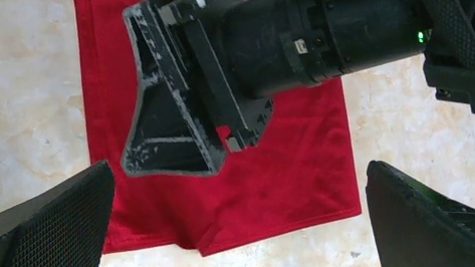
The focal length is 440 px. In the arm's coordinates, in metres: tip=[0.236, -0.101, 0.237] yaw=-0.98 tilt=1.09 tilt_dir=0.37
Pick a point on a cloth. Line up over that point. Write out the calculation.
Cloth: at (281, 191)
Where the gripper would land: (132, 184)
Offset right in the picture ≈ 0.137 m
Offset up in the picture ≈ -0.005 m
Picture right, in the arm's axes = (cos(yaw), sin(yaw)) = (cos(-0.98), sin(-0.98)) = (0.557, -0.830)
Picture up, in the arm's axes = (-sin(yaw), cos(yaw)) = (0.830, 0.557)
Move = offset right * picture right + offset up * picture up = 0.137 * (0.557, -0.830) + (-0.005) * (0.830, 0.557) = (0.072, -0.116) m
New position = tip + move = (0.236, -0.101) + (0.072, -0.116) = (0.308, -0.217) m
Length of the move = sqrt(0.072^2 + (-0.116)^2) = 0.137 m
Lined up before the move (within 0.02 m)? 0.137 >= 0.02, so no
